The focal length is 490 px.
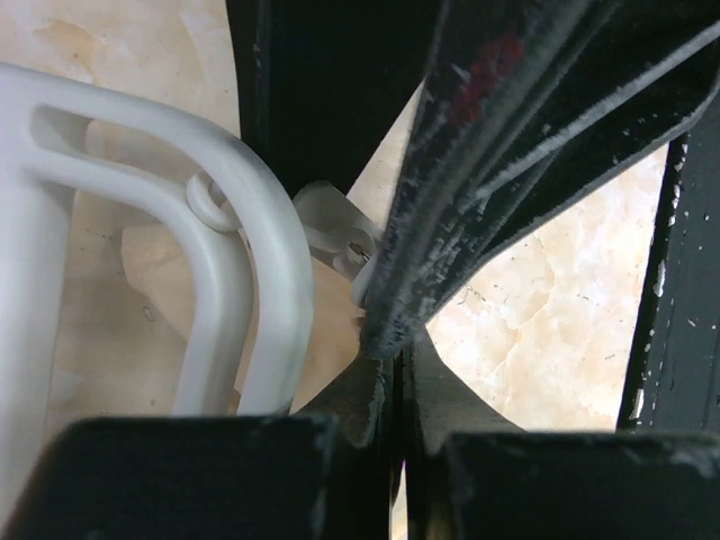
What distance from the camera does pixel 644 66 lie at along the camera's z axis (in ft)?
0.22

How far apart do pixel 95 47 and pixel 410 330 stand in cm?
19.0

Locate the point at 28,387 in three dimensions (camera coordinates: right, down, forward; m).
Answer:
(-0.065, 0.023, 0.101)

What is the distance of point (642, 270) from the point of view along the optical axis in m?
0.23

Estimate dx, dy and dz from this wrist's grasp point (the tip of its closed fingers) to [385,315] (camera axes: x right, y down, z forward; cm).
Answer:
(-0.8, -1.2, -6.8)

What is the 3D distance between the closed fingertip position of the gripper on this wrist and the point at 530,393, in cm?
10.7

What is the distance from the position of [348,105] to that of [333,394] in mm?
57

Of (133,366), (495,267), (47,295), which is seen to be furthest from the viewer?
(495,267)

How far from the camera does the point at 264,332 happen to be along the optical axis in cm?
8.1

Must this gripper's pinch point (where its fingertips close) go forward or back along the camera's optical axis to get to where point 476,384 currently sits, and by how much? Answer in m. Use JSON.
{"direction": "forward", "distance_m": 0.070}

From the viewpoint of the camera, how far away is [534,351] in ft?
0.73

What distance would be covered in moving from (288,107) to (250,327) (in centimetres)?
4.0

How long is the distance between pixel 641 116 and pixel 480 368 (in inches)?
6.06

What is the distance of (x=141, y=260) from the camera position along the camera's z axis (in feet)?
0.65

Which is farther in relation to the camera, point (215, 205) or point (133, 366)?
point (133, 366)

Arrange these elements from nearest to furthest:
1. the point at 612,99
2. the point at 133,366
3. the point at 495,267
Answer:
the point at 612,99, the point at 133,366, the point at 495,267

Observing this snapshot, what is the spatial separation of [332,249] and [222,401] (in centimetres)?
3.8

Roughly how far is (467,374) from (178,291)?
12.7 cm

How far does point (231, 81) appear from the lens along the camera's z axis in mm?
208

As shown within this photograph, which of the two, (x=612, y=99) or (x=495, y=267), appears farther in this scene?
(x=495, y=267)

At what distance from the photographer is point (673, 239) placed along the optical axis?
0.770 ft

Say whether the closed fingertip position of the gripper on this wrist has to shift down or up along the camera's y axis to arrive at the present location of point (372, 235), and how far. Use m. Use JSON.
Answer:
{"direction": "up", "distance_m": 0.027}

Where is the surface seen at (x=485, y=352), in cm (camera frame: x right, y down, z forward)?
(5.8, 3.8, 22.0)

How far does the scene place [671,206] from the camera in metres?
0.24

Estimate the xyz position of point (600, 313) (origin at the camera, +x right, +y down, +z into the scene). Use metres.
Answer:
(0.118, 0.021, 0.229)

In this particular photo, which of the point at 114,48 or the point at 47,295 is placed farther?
the point at 114,48

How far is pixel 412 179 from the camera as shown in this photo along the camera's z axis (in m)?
0.06
